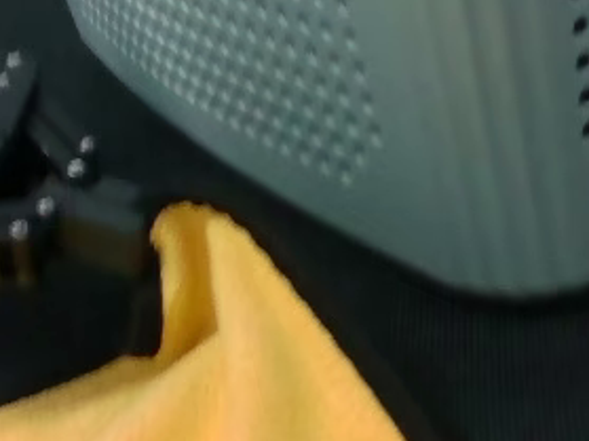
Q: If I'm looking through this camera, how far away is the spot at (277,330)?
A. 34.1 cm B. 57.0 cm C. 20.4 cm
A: A. 34.1 cm
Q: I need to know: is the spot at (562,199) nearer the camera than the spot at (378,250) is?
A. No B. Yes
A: B. Yes
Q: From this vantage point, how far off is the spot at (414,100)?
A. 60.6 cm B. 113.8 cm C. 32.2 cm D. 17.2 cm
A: C. 32.2 cm
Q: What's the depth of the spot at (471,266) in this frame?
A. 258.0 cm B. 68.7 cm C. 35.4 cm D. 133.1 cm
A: C. 35.4 cm
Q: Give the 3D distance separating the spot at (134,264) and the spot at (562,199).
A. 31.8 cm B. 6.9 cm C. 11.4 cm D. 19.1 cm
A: C. 11.4 cm
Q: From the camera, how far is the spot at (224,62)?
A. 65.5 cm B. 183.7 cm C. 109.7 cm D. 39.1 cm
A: D. 39.1 cm
